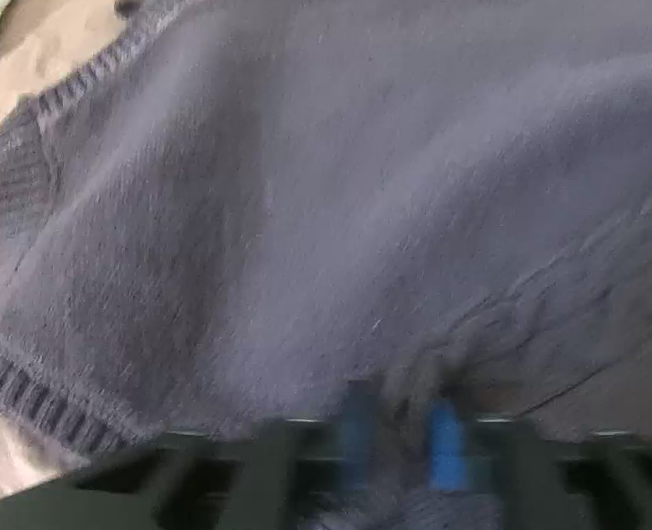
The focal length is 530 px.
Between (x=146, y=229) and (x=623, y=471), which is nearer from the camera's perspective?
(x=623, y=471)

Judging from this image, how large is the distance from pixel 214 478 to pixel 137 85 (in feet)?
0.721

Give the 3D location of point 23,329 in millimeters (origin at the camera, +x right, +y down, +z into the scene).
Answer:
(-112, 22, 170)

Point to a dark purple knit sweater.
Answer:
(387, 130)

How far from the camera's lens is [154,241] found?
0.618 feet

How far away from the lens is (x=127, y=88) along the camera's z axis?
250 millimetres

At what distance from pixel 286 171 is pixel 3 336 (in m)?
0.128

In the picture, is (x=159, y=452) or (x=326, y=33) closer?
(x=159, y=452)

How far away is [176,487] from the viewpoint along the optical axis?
0.079 meters

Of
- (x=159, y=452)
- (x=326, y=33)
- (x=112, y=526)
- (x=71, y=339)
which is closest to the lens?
(x=112, y=526)

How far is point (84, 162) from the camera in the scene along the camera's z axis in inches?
9.17

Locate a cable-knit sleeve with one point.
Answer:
(634, 259)

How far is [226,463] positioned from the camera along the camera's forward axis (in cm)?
8.8

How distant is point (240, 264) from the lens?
187mm

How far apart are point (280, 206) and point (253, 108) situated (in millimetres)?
52

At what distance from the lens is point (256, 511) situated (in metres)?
0.072

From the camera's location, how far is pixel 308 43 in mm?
238

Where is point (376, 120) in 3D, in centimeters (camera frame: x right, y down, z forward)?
(2.0, -6.0, 21.2)

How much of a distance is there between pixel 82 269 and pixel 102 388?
46mm
